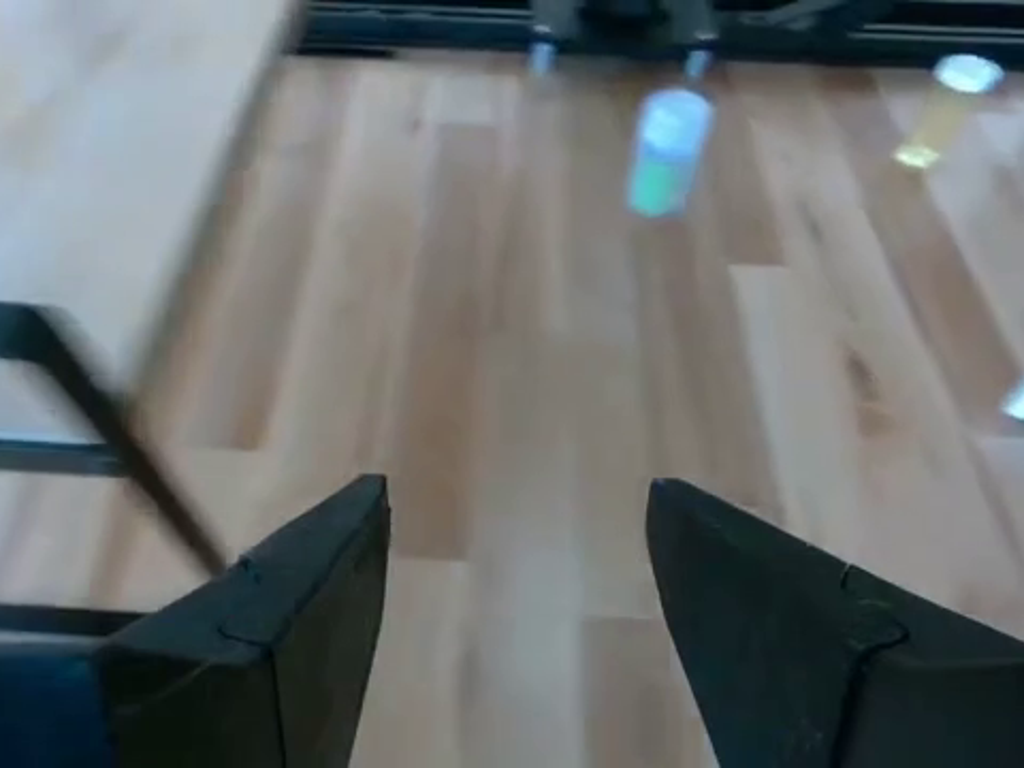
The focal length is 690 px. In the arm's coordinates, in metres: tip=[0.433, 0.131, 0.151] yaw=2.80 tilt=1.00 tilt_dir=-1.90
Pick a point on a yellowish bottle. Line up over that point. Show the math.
Yellowish bottle: at (965, 73)
Where the gripper would land: (506, 724)
Error right in the image: about 0.252 m
Error up in the image: about 0.306 m
Image right, in the arm's axes = (cos(yaw), sin(yaw)) = (cos(2.80), sin(2.80)) = (-0.942, 0.335)
Image up, in the arm's axes = (-sin(yaw), cos(yaw)) = (-0.335, -0.942)
Move = error right * image right + error up * image up = 0.252 * (-0.942, 0.335) + 0.306 * (-0.335, -0.942) = (-0.340, -0.204) m
Target = tip + move = (0.433, 0.131) + (-0.340, -0.204) = (0.093, -0.073) m
Length of the move = sqrt((-0.340)^2 + (-0.204)^2) = 0.397 m
Lined up before moving (within 0.02 m)? 0.397 >= 0.02, so no
